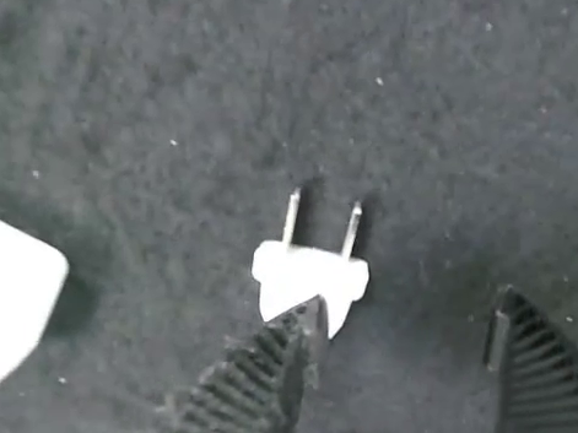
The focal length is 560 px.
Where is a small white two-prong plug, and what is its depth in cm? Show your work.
Pixel: (312, 274)
Edge pixels: (258, 247), (368, 277)
Apparent size = sqrt((368 - 258)**2 + (277 - 247)**2) = 114 px
Actual size ~ 2.5 cm
Distance from the camera = focal length * actual size / apparent size = 560 * 2.5 / 114 = 12.3 cm
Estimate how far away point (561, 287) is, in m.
0.126
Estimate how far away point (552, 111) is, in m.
0.112
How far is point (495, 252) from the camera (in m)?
0.123
